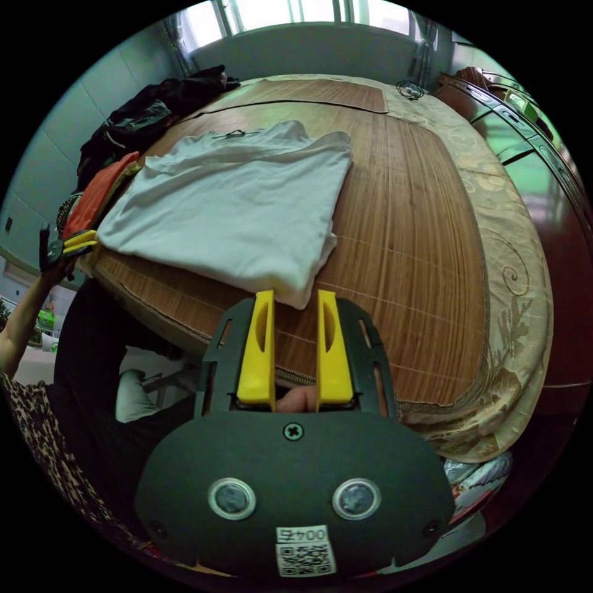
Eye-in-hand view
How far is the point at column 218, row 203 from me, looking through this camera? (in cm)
~23.7 cm
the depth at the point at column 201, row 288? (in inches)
~8.1 in
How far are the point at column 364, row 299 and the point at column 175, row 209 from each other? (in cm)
~35.5 cm
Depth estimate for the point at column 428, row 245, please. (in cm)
~19.4 cm
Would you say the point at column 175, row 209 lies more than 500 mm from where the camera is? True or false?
False
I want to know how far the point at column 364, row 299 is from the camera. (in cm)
~18.6 cm
